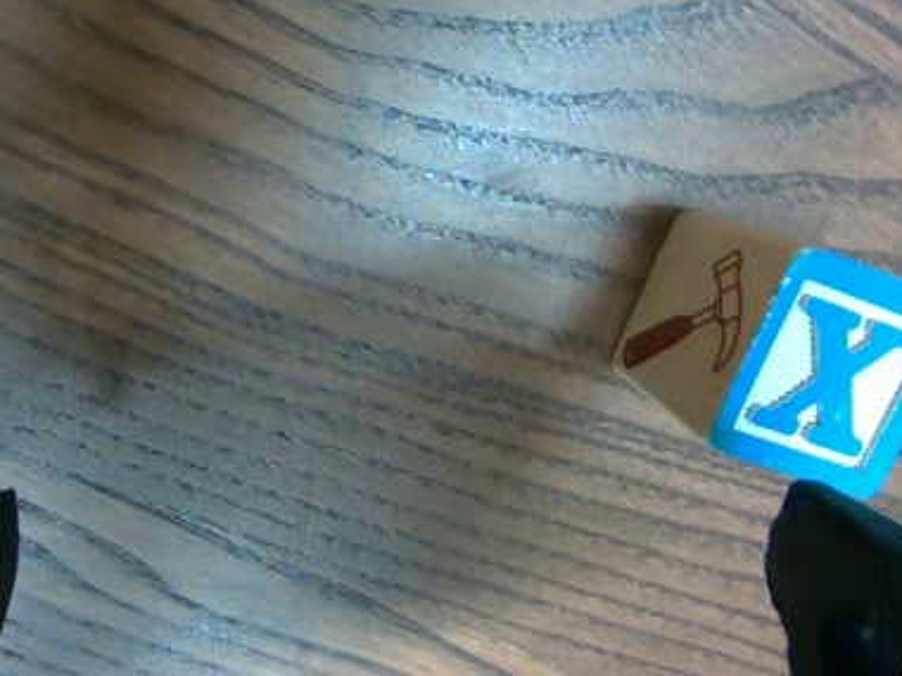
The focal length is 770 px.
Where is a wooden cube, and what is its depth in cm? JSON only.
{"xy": [784, 342], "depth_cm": 10.5}
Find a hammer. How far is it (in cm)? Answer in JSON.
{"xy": [658, 340], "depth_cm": 12.4}
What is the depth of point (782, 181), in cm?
13.3
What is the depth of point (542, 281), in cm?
13.1
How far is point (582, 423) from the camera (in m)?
0.138
